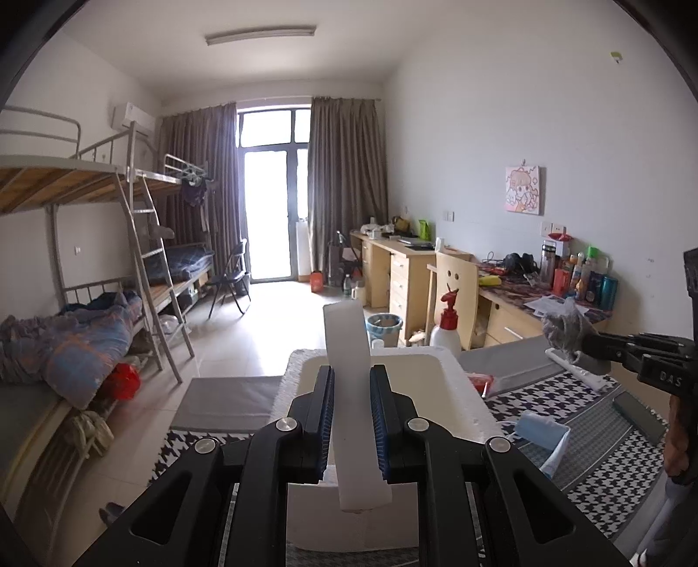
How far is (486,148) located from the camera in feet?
5.09

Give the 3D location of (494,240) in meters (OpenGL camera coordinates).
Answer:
(1.017, 0.451, -1.674)

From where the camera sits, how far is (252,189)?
11.236 feet

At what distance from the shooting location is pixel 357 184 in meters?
3.55

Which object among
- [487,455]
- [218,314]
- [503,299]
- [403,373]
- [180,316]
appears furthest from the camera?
[218,314]

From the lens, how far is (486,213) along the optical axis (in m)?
1.72

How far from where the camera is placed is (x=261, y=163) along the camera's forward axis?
131.50 inches

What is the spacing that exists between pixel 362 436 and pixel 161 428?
1615mm

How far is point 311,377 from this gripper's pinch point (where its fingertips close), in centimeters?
15.0

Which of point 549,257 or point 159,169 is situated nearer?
point 549,257

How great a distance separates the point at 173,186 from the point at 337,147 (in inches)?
88.36

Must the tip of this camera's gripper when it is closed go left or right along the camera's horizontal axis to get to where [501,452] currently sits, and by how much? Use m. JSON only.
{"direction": "right", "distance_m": 0.044}

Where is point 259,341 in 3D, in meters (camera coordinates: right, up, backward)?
(-0.791, -0.323, -2.208)

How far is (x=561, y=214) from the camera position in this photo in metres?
1.06

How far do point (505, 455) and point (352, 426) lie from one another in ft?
0.24

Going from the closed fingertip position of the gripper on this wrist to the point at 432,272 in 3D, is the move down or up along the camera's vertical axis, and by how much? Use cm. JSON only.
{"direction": "up", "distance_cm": 21.9}

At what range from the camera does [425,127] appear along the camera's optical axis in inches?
90.60

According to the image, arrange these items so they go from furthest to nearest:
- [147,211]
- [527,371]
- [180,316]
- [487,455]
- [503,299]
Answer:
[180,316], [147,211], [503,299], [527,371], [487,455]

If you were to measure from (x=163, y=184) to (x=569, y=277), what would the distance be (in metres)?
3.18

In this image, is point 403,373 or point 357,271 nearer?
point 403,373

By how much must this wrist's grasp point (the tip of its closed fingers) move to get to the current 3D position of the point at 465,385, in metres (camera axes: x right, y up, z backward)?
(0.108, -0.042, -0.098)

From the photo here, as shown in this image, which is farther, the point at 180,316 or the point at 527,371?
the point at 180,316

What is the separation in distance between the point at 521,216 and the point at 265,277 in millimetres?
3442

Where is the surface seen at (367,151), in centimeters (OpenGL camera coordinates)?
(23.3, 217.2, -341.0)

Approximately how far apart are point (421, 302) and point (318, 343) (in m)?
0.89

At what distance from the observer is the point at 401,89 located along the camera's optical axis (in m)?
2.60

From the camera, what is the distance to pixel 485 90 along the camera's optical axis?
132.6 cm
